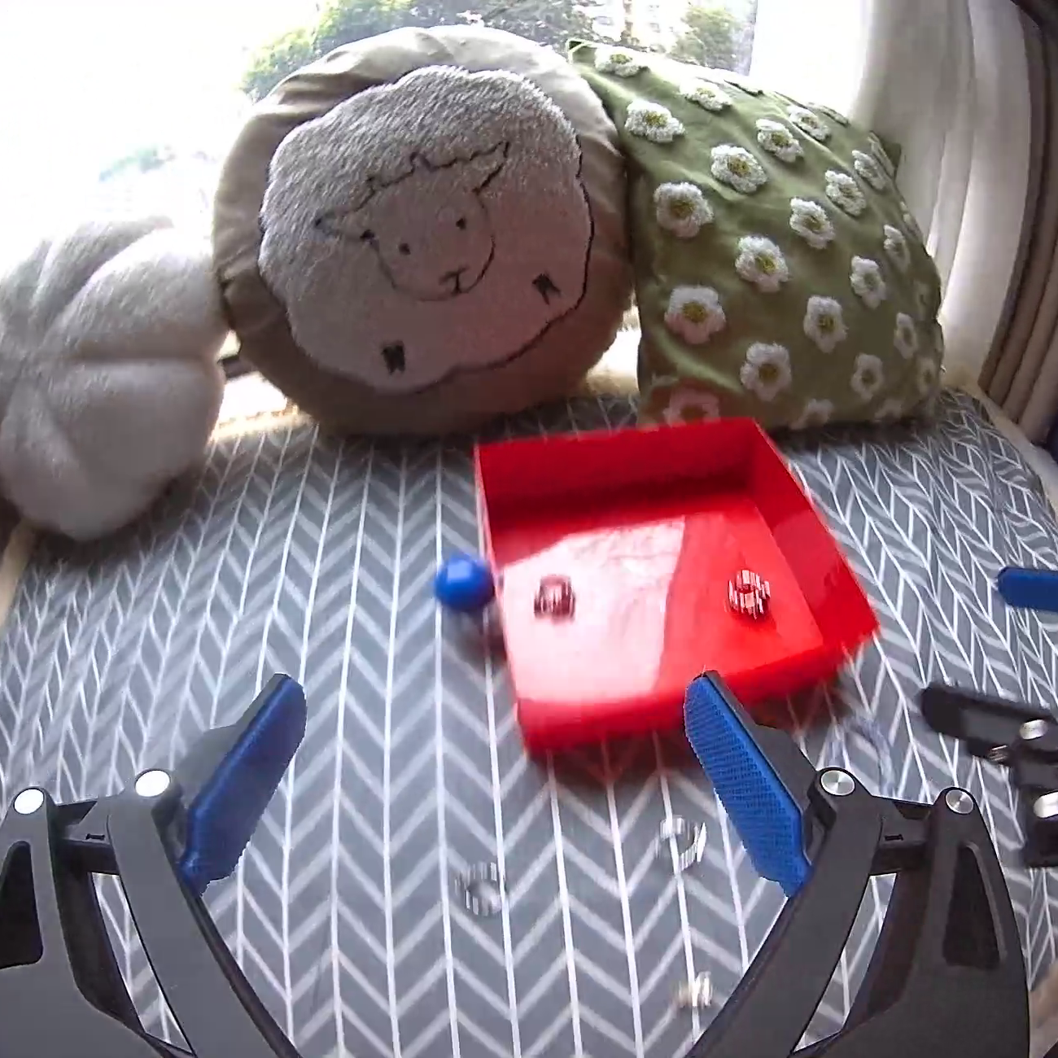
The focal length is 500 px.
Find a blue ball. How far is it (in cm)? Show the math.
Position in the image: (465, 582)
Opposite edges: (435, 577), (494, 589)
Size in pixels = √((494 − 435)² + (589 − 577)²) = 60 px
Physical size ≈ 3.2 cm
Distance from the camera = focal length × physical size ÷ size in pixels = 500 × 3.2 ÷ 60 = 26.7 cm
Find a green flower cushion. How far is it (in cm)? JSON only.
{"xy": [785, 277], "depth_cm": 29.8}
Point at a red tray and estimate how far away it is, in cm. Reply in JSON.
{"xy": [650, 519], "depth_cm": 33.4}
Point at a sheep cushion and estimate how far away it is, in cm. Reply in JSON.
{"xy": [419, 207], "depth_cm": 27.7}
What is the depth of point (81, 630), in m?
0.309
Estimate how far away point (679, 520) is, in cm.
33.0
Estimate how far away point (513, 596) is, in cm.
30.5
